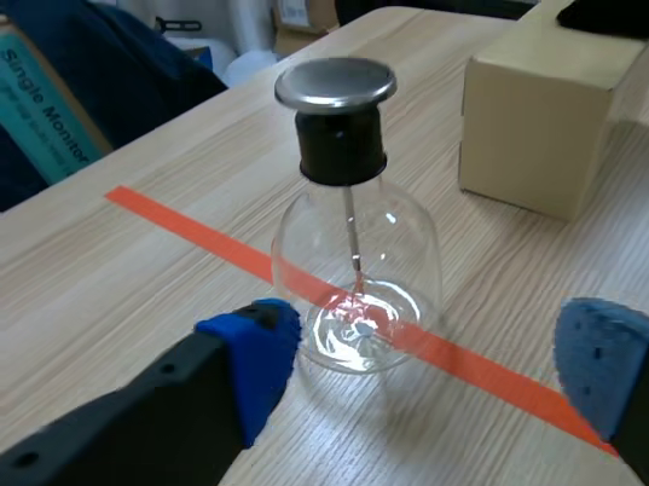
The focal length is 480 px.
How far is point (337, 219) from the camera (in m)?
0.22
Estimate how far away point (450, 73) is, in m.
0.55
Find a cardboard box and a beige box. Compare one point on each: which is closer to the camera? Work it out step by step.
Cardboard box: pixel (316, 17), depth: about 201.9 cm
Beige box: pixel (549, 90), depth: about 30.0 cm
Depths: 30.0 < 201.9
Closer to the camera: beige box
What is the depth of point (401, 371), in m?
0.28
